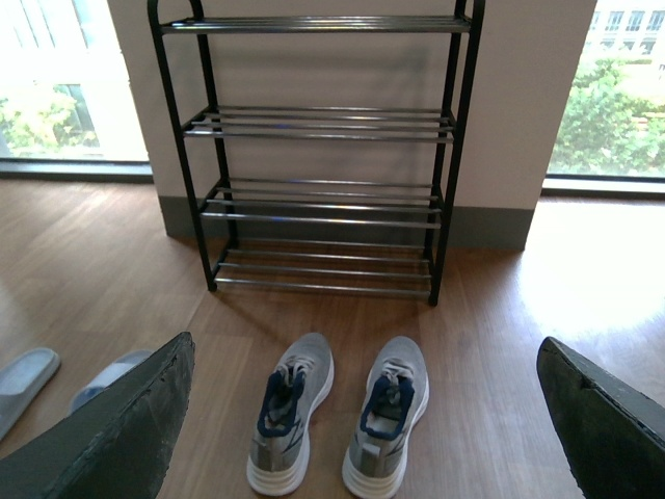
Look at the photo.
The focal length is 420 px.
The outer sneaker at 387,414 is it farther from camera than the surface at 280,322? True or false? False
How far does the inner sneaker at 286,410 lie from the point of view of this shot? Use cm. Roughly 58.4 cm
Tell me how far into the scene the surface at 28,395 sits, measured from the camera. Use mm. Roughly 696 mm
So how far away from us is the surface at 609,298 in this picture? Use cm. Roughly 90.6 cm
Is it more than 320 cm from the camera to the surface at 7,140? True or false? False
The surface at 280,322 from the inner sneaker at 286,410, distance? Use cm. Roughly 27.8 cm
